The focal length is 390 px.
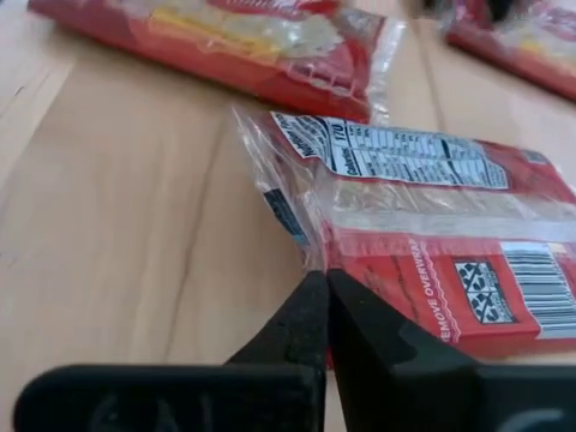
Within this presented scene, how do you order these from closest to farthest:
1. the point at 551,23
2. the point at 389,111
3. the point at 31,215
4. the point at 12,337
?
the point at 12,337 < the point at 31,215 < the point at 389,111 < the point at 551,23

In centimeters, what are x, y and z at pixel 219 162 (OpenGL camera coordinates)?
(-2.8, 2.2, -15.9)

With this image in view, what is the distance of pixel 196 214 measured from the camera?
143 millimetres

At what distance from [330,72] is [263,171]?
0.07 m

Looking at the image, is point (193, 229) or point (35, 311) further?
point (193, 229)

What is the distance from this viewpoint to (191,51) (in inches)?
6.84

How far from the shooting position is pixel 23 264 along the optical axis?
119 millimetres

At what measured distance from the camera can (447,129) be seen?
0.686 feet

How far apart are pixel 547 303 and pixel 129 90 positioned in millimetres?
187

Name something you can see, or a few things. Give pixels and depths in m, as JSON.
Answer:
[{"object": "bag", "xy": [439, 241], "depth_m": 0.139}]

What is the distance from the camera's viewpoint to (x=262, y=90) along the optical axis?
0.575 feet

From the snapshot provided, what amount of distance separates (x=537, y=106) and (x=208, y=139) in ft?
0.69

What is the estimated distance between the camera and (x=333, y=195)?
5.40 inches

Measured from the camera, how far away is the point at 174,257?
132 millimetres

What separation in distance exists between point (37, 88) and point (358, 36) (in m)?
0.16

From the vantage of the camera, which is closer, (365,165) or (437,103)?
(365,165)

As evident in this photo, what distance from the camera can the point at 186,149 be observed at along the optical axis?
15.9 cm

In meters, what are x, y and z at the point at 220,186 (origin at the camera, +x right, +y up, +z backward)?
(-0.027, 0.012, -0.153)
